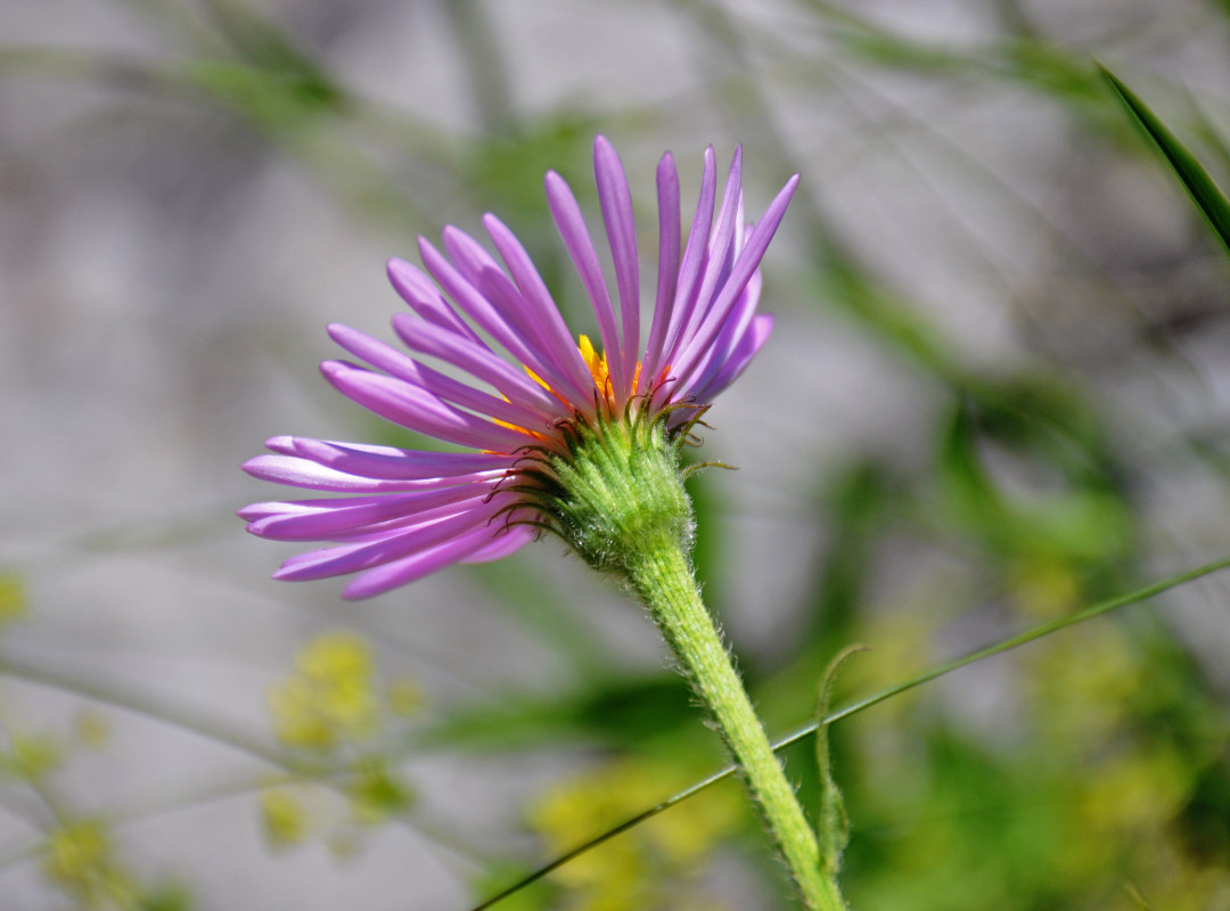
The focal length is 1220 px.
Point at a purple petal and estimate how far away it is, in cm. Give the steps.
Location: (341, 479)
Opposite edges: (243, 467), (510, 462)
Apparent span = sqrt((510 - 243)^2 + (467 - 462)^2) = 267 px
Physical span ≈ 1.5 cm
Distance from the camera = focal length * physical span / apparent span = 1220 * 1.5 / 267 = 6.9 cm
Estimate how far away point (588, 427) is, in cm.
7.0
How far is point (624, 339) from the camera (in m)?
0.068
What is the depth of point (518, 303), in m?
0.065
